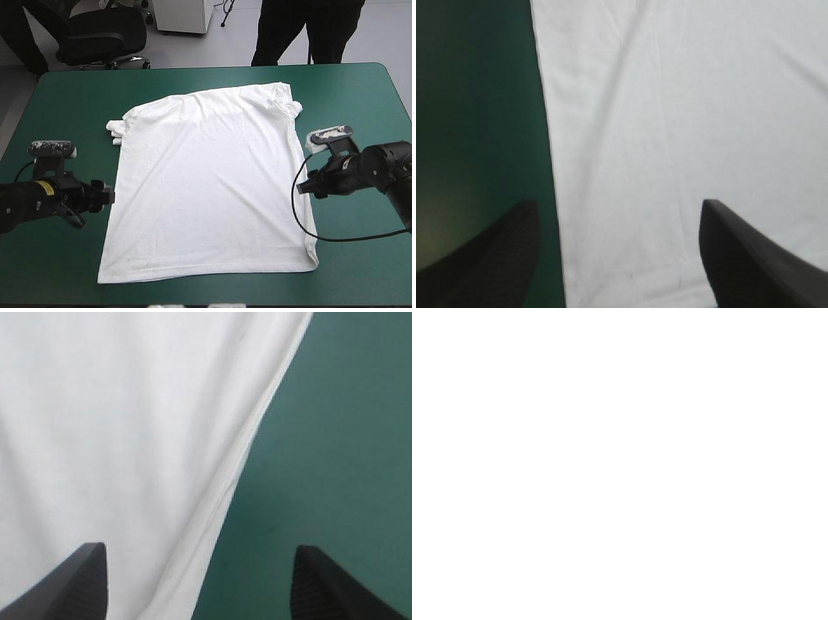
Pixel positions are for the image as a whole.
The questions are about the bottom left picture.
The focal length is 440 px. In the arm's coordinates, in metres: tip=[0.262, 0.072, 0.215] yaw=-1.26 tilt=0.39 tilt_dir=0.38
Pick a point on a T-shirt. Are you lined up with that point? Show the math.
T-shirt: pixel (90, 428)
Spot straight below the gripper: (203, 524)
Gap right in the picture ≈ -0.064 m
Gap up in the picture ≈ 0.053 m
Picture right, in the arm's axes = (cos(yaw), sin(yaw)) = (cos(-1.26), sin(-1.26)) = (0.306, -0.952)
Picture up, in the arm's axes = (-sin(yaw), cos(yaw)) = (0.952, 0.306)
Move = gap right × picture right + gap up × picture up = -0.064 × (0.306, -0.952) + 0.053 × (0.952, 0.306) = (0.031, 0.077) m
Goal = tip + move = (0.262, 0.072) + (0.031, 0.077) = (0.293, 0.149) m
Length of the move = √(0.031² + 0.077²) = 0.083 m
Lined up (within 0.02 m)? 0.083 ≥ 0.02, so no
